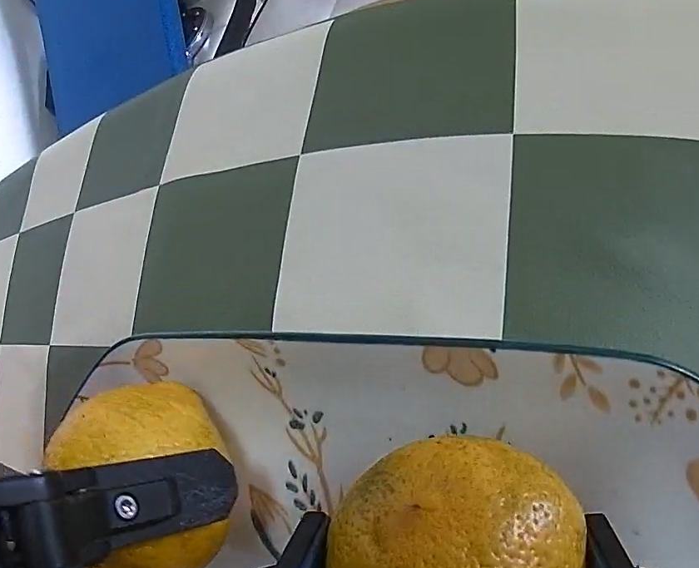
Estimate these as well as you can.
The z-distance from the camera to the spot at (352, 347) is 133 millimetres.
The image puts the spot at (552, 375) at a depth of 111 millimetres.
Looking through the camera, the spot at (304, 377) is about 146 millimetres away.
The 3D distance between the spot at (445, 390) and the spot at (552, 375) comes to 28 millimetres.
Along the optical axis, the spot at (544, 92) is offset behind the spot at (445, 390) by 32 millimetres.
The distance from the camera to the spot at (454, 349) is 121 millimetres.
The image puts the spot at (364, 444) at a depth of 144 millimetres.
